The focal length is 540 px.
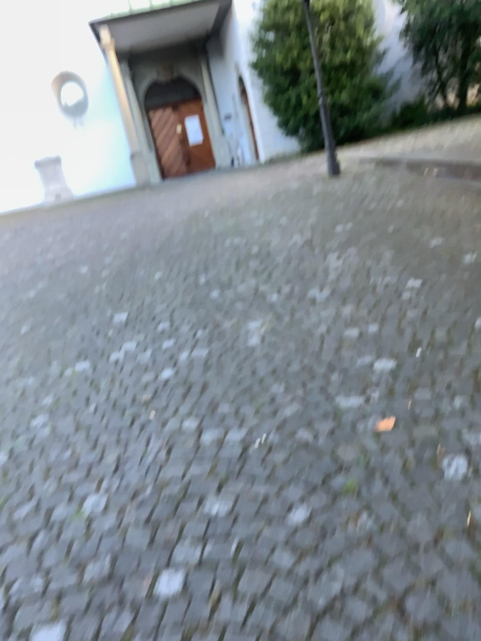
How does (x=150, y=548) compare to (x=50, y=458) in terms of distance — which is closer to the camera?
(x=150, y=548)

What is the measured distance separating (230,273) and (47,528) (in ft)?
9.99

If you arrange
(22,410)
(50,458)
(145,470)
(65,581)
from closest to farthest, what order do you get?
(65,581) → (145,470) → (50,458) → (22,410)

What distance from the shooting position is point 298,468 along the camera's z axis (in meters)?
2.02

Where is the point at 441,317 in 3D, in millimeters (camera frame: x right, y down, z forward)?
(1110, 25, 2949)

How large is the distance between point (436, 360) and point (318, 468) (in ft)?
2.97

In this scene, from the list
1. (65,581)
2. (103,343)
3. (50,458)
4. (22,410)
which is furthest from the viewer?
(103,343)

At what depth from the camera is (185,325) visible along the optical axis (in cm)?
378

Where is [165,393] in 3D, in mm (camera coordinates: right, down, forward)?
(-394, 425, 2855)

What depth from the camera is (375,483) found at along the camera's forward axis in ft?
6.05

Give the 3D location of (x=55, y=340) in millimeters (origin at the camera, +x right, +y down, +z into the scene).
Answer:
(-1390, 204, 4043)

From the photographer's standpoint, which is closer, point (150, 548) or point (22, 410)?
point (150, 548)

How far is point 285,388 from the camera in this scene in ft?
8.61

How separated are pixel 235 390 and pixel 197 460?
0.58 meters

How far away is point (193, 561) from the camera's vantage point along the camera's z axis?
1698mm

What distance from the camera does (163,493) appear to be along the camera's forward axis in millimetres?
2049

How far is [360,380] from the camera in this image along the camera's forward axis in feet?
8.28

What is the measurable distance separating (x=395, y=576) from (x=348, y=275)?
2717 millimetres

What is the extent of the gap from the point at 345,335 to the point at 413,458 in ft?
3.84

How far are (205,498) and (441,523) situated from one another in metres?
0.81

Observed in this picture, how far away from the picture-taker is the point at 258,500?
1893 millimetres

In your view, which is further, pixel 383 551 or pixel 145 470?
pixel 145 470

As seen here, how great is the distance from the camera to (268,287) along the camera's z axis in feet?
13.5
